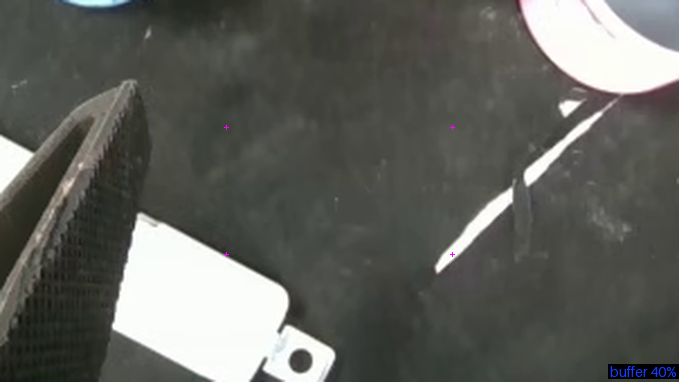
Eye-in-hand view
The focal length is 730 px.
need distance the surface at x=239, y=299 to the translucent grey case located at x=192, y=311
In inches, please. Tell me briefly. Somewhere around 0.6 inches.
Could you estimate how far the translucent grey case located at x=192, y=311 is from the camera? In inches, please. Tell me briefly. It's about 9.3 inches away.
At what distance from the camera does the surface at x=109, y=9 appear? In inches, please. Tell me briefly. 10.0 inches, roughly.
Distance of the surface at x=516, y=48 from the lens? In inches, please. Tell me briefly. Roughly 10.8 inches.
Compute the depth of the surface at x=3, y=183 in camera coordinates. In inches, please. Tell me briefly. The surface at x=3, y=183 sits about 9.1 inches away.
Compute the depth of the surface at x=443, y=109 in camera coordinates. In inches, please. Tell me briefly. The camera is 10.6 inches from the surface at x=443, y=109.
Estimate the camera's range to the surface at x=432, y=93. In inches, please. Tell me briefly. 10.6 inches or so.
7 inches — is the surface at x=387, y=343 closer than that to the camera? no
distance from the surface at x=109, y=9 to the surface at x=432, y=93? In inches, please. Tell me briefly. Around 4.7 inches, point to point.
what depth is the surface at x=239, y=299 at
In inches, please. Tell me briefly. 9.4 inches.
